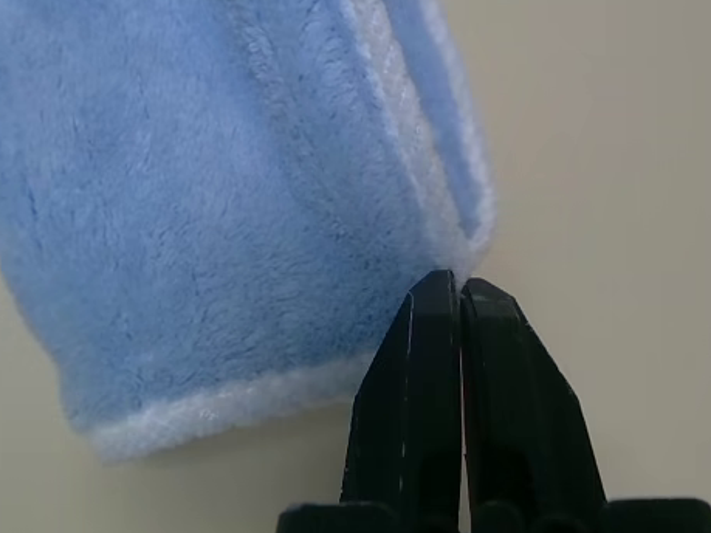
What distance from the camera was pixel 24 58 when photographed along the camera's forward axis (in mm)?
132

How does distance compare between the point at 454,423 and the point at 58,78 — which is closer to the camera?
the point at 454,423

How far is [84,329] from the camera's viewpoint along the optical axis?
0.441ft

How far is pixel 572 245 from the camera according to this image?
195mm

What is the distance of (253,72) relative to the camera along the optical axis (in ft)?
0.46

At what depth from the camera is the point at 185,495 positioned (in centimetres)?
15.3

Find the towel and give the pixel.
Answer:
(164, 137)

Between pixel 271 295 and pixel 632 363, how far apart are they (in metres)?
0.13

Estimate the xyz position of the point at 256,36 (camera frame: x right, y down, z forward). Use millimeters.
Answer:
(-23, -53, 139)

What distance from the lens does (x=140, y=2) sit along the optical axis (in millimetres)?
135

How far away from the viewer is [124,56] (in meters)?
0.14

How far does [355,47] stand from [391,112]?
0.055 feet

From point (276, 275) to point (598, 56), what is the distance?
0.452 feet

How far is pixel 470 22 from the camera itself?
0.601ft

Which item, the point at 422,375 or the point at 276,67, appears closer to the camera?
the point at 422,375

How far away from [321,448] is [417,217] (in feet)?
0.22

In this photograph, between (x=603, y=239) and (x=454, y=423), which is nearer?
(x=454, y=423)

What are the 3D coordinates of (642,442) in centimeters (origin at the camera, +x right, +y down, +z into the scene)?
(9.8, 6.0, 20.4)
